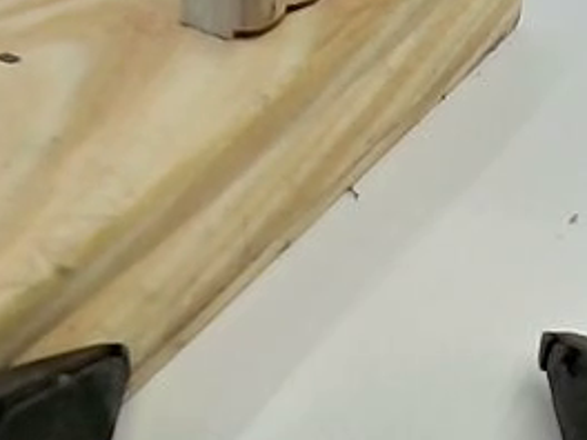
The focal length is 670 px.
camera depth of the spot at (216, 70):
13.3 centimeters
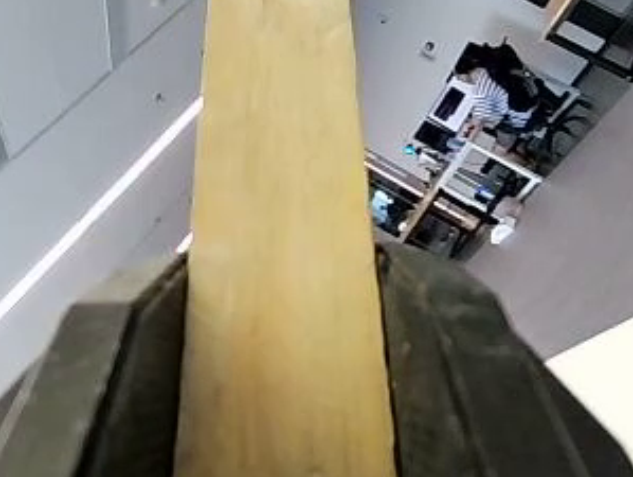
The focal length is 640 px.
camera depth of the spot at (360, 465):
8.2 centimeters
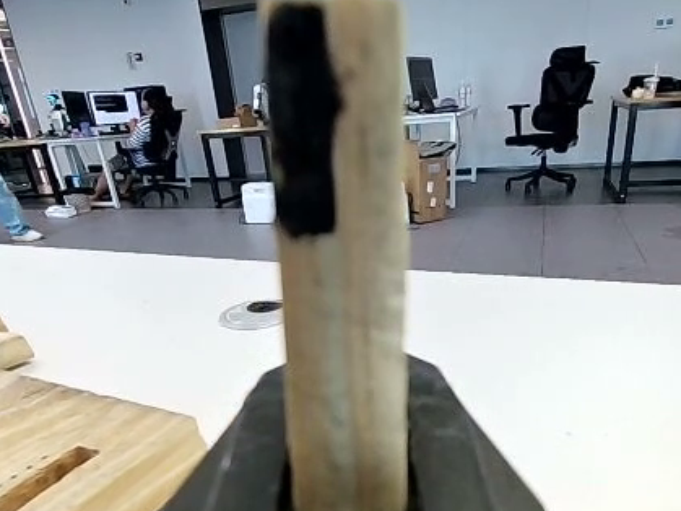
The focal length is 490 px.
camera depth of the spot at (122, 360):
35.5 centimeters
